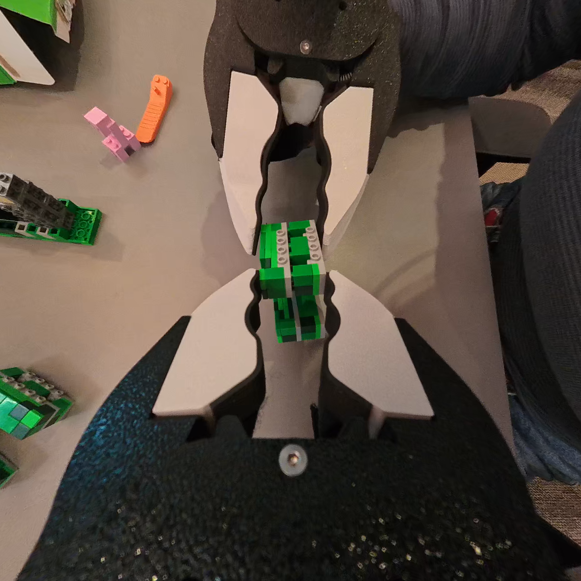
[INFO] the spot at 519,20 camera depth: 210mm
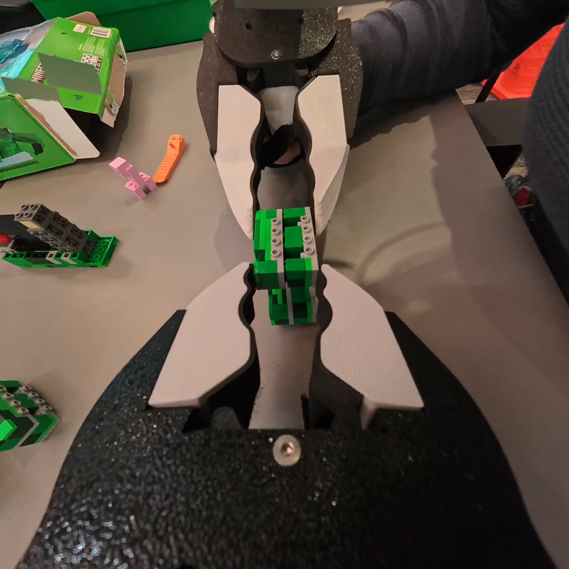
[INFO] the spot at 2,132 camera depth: 261mm
